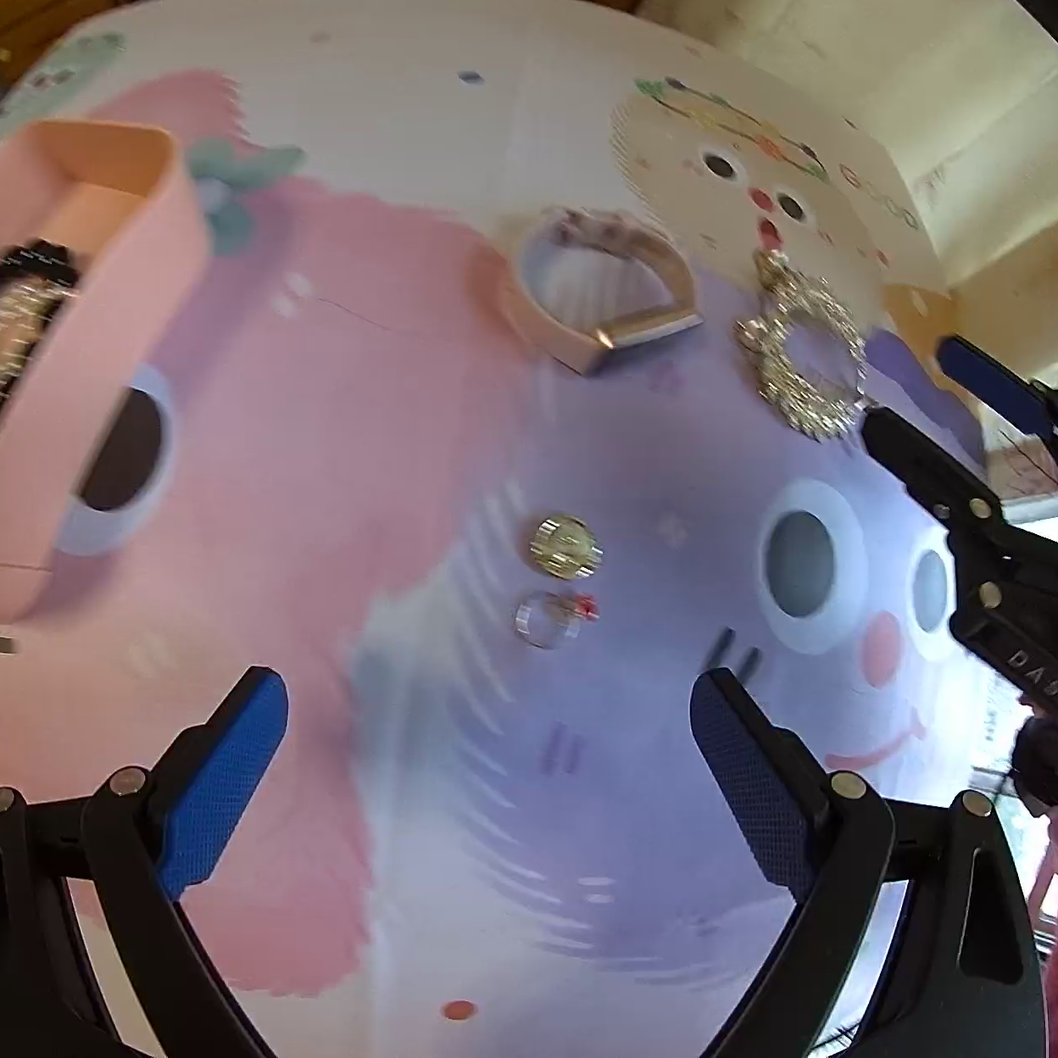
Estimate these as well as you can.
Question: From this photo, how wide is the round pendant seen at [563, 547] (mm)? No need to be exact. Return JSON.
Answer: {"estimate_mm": 22}

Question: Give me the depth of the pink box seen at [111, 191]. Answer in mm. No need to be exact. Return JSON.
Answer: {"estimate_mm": 143}

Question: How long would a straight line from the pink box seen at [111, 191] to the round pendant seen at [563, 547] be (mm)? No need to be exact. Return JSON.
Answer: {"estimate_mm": 236}

